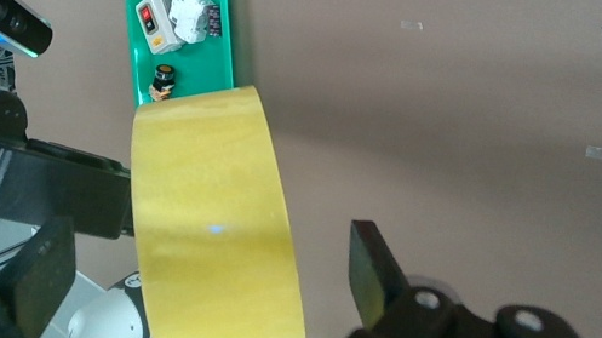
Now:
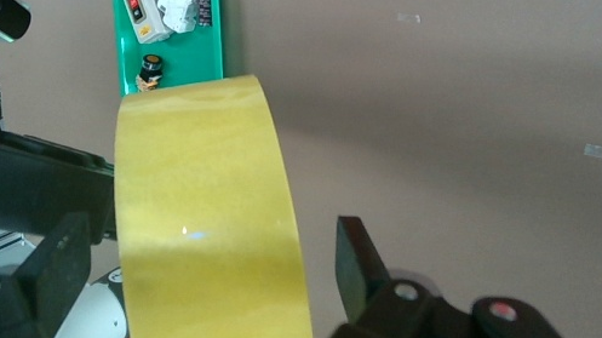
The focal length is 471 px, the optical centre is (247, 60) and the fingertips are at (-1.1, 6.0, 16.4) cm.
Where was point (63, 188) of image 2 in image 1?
[85, 188]
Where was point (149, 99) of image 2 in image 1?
[161, 109]
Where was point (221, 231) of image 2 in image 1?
[222, 222]
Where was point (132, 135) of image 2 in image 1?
[146, 140]
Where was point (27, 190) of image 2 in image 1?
[54, 190]
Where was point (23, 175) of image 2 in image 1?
[50, 177]
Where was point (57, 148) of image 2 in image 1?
[78, 153]
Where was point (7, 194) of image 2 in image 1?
[37, 194]
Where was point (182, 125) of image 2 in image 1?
[189, 131]
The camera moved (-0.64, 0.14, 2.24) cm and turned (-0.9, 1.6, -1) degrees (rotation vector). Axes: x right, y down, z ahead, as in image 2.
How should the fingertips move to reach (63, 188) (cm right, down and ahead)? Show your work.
Same point in image 1: (85, 188)
Lens distortion: small
Corrected for the turn = (85, 188) rotated by (0.9, -1.6, 1) degrees = (69, 178)
Parallax in y = 178 - 188 = -10 px
Pixels from centre = 178 - 60 = 118 px
Depth = (focal length * move down - pixels from centre * move ahead) / parallax = (471 * 0.14 - 118 * 2.24) / (-10) = (65.94 - 264.32) / (-10) = -198.38 / (-10) = 19.8 cm
Right of the camera = (x - centre x) * depth / focal length = (63 - 247) * 19.8 / 471 = -7.7 cm
Down from the camera = (y - centre y) * depth / focal length = (188 - 60) * 19.8 / 471 = 5.4 cm
Offset = (right, down, depth) - fingertips = (-7.7, 5.4, 19.8) - (-1.1, 6.0, 16.4) = (-6.6, -0.6, 3.4) cm
If I closed now, would that point be between the fingertips? no
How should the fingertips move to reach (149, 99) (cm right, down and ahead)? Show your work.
Same point in image 1: (161, 109)
Lens distortion: small
Corrected for the turn = (161, 109) rotated by (0.9, -1.6, 1) degrees = (147, 100)
Parallax in x = 147 - 149 = -2 px, too small to triangulate
Depth by eye ~ 16.3 cm
Right of the camera = (x - centre x) * depth / focal length = (149 - 247) * 16.3 / 471 = -3.4 cm
Down from the camera = (y - centre y) * depth / focal length = (99 - 60) * 16.3 / 471 = 1.3 cm
Offset = (right, down, depth) - fingertips = (-3.4, 1.3, 16.3) - (-1.1, 6.0, 16.4) = (-2.3, -4.7, -0.1) cm
If I closed now, would that point be between the fingertips? no
